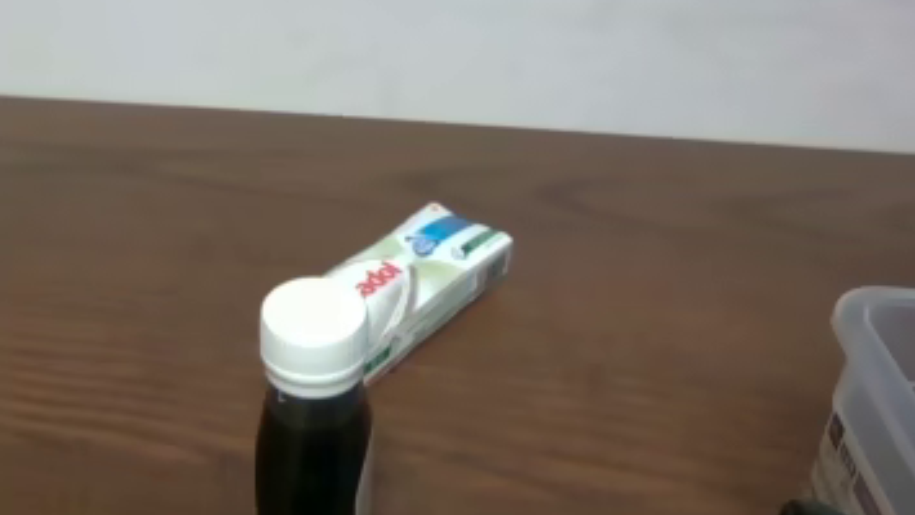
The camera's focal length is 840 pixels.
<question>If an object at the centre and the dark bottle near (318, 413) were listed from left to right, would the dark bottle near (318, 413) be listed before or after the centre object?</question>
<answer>before</answer>
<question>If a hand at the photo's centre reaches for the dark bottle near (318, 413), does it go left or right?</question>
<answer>left</answer>
